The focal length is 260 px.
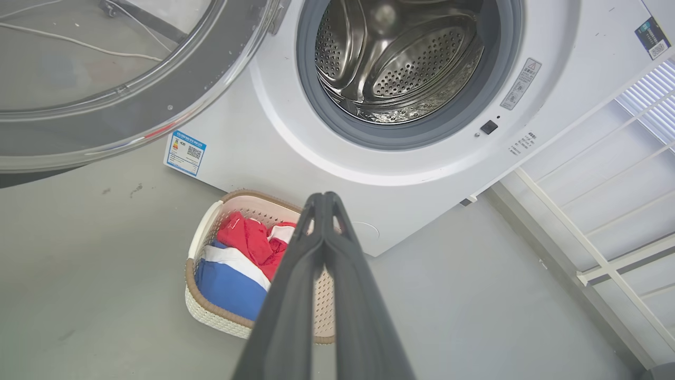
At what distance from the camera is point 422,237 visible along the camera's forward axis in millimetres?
1002

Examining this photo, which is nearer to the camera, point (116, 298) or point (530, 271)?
point (116, 298)

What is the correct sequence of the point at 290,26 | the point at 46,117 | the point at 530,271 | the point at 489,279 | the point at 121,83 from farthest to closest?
the point at 530,271 > the point at 489,279 > the point at 290,26 > the point at 121,83 > the point at 46,117

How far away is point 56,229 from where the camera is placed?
0.43 m

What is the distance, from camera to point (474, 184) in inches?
21.24

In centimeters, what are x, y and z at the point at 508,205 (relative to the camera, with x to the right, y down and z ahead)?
(114.9, 14.7, 169.0)

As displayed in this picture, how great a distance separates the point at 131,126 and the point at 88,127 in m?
0.03

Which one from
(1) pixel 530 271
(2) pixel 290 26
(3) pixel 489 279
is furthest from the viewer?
(1) pixel 530 271

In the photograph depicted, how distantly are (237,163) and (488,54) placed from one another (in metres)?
0.51

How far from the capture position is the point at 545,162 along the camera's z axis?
165.9cm

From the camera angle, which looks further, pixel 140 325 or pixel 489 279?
pixel 489 279

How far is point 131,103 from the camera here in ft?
0.85

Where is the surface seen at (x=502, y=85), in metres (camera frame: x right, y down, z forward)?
(0.278, -0.161, 0.421)

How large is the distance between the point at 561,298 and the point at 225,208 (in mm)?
1722

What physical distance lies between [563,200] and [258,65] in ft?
6.63

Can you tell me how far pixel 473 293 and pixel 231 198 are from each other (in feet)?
3.06

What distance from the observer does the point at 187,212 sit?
56.6 centimetres

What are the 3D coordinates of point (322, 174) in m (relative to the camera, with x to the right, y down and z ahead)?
(-0.026, -0.017, 0.554)

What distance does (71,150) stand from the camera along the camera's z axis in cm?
21.3

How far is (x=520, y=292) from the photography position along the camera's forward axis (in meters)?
1.14

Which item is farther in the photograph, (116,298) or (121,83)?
(116,298)

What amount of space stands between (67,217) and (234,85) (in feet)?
1.26

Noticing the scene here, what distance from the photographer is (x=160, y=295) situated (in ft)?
1.48
